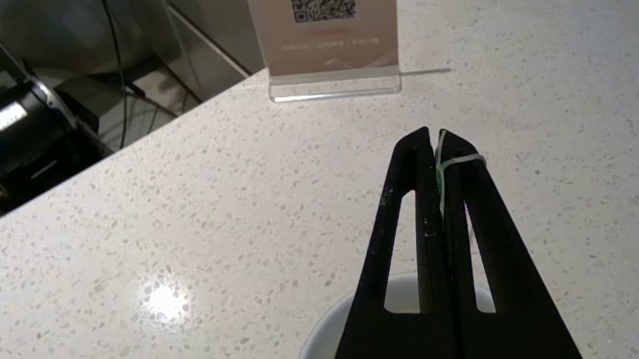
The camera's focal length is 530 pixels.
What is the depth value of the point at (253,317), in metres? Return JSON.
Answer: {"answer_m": 0.305}
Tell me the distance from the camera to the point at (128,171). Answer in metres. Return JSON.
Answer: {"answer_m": 0.386}
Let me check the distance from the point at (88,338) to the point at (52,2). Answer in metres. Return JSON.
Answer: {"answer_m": 1.402}
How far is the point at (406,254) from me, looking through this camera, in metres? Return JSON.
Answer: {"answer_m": 0.309}
